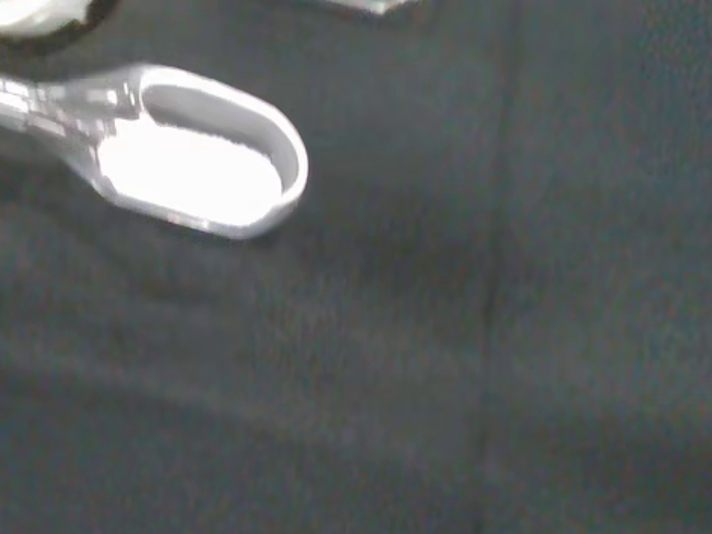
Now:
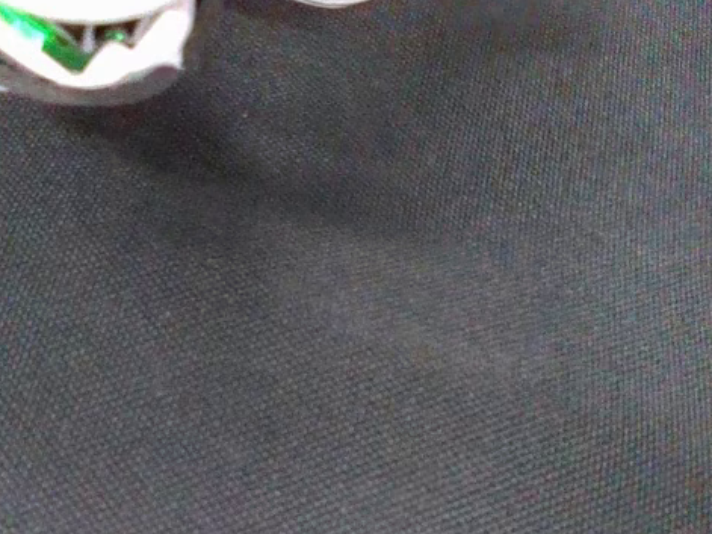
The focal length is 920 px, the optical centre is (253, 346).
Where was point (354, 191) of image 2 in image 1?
[251, 344]
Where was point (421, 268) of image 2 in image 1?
[287, 386]
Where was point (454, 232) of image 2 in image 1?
[305, 365]
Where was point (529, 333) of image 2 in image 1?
[343, 420]
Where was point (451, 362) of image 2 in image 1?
[301, 438]
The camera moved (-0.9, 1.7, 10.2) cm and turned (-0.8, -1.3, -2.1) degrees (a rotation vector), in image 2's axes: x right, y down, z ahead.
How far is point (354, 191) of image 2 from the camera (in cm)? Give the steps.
Match in image 1: (251, 344)
Lens distortion: small
With the camera's turn undone = (251, 344) rotated by (0.8, 1.3, 2.1) degrees = (272, 331)
Parallax in y = 331 - 191 = 140 px
Pixels from centre = 331 - 346 = -15 px
Depth = (focal length * move down - pixels from centre * move ahead) / parallax = (920 * 1.7 - (-15) * 10.2) / 140 = (1564 - (-153)) / 140 = 1717 / 140 = 12.3 cm
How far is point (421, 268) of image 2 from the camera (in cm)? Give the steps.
Match in image 1: (287, 386)
Lens distortion: small
With the camera's turn undone = (287, 386) rotated by (0.8, 1.3, 2.1) degrees = (307, 375)
Parallax in x = 307 - 421 = -114 px
Pixels from centre = 307 - 253 = 54 px
Depth = (focal length * move right - pixels from centre * move ahead) / parallax = (920 * (-0.9) - 54 * 10.2) / (-114) = (-828 - 550.8) / (-114) = -1378.8 / (-114) = 12.1 cm
